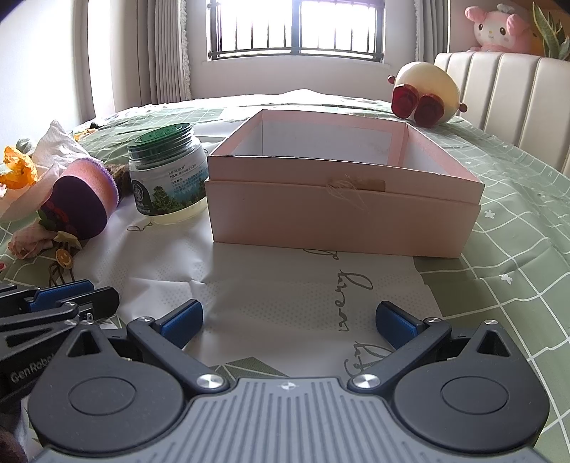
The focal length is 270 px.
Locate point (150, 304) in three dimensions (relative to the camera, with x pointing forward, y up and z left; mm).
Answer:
(148, -40, 88)

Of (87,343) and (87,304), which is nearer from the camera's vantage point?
(87,343)

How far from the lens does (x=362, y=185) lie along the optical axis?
0.158m

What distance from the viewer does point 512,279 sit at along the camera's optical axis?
0.151 m

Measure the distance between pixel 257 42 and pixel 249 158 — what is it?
2.159 metres

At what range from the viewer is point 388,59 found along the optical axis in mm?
1584

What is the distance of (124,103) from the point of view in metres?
1.574

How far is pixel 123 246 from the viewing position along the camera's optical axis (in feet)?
0.653

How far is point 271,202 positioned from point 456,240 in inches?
5.54

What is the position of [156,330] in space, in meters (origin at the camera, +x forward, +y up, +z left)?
(0.084, -0.032, 0.049)

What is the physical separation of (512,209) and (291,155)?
28.4 centimetres

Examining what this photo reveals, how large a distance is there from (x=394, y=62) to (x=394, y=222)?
2.093m

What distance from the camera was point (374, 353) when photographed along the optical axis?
12.5cm

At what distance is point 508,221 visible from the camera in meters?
0.205

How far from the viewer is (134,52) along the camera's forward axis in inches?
59.10

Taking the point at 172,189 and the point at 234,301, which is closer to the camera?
the point at 234,301

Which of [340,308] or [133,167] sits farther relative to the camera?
[133,167]

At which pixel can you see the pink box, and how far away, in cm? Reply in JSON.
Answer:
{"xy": [342, 217], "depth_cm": 17.2}
